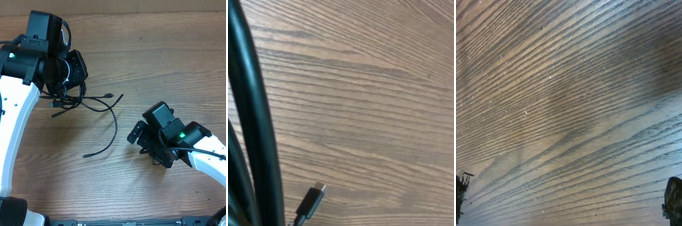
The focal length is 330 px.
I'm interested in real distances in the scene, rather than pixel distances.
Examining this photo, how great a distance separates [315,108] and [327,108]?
1.8cm

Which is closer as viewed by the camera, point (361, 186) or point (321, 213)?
point (321, 213)

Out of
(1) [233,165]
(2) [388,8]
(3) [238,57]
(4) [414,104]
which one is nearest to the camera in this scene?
(3) [238,57]

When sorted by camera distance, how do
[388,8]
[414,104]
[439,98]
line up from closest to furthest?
[388,8] < [414,104] < [439,98]

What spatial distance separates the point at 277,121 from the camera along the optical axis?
1.195ft

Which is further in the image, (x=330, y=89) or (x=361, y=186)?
(x=361, y=186)

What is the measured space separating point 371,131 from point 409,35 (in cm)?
14.1

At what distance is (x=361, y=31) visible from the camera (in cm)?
42.7

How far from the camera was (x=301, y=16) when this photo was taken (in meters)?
0.370

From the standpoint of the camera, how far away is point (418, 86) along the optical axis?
1.655 feet

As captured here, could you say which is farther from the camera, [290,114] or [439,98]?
[439,98]

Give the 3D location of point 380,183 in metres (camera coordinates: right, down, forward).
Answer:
(0.054, 0.101, 0.480)

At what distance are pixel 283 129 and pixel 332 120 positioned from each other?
0.070 metres

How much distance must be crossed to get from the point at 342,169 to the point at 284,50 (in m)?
0.172

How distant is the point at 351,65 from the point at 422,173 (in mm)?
219

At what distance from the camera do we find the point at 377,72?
1.481 ft

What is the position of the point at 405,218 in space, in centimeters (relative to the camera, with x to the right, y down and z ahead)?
(9.7, 16.3, 52.2)

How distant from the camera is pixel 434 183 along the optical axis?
55.6 centimetres

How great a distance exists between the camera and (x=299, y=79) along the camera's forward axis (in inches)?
14.85

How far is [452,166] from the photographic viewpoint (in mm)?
580

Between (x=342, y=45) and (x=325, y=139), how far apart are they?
11.6cm

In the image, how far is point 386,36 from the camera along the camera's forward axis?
1.489 feet

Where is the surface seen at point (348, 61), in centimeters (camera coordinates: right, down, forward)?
(0.7, -6.3, 41.9)
